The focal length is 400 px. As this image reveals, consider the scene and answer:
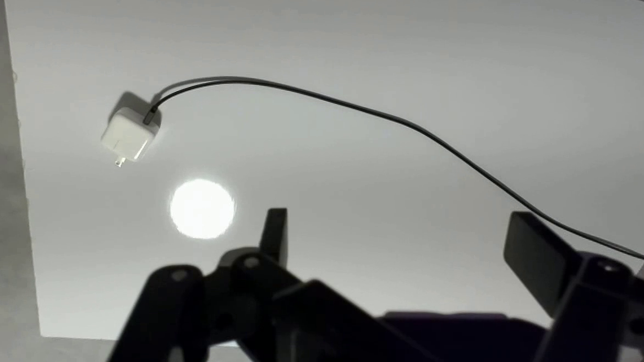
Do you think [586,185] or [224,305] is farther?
[586,185]

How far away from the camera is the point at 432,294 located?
2.053 ft

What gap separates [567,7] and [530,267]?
427mm

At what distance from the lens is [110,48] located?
420 mm

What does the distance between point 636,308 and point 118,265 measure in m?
0.563

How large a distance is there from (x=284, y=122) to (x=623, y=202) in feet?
1.651

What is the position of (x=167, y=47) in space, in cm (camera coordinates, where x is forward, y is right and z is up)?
(42.4, -16.2, 14.0)

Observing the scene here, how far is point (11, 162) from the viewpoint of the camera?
0.471 meters

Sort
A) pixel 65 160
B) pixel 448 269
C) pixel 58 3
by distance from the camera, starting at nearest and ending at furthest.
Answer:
pixel 58 3
pixel 65 160
pixel 448 269

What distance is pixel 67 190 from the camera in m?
0.484

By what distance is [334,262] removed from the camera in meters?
0.575

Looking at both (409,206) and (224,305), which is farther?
(409,206)

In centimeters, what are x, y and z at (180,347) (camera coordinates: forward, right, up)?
(8.5, -3.0, -3.5)

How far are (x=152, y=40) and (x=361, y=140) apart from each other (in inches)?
10.02

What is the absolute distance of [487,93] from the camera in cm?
48.2

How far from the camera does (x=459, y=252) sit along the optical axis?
593 millimetres

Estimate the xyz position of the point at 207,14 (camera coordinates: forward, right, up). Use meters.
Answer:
(0.413, -0.116, 0.170)

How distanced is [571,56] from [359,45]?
25.4 cm

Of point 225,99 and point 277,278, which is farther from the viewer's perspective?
point 225,99

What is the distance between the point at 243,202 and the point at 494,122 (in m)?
0.330

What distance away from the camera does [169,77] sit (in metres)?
0.438

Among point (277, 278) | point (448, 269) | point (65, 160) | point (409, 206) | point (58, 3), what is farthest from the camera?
point (448, 269)

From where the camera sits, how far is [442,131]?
49.9 cm
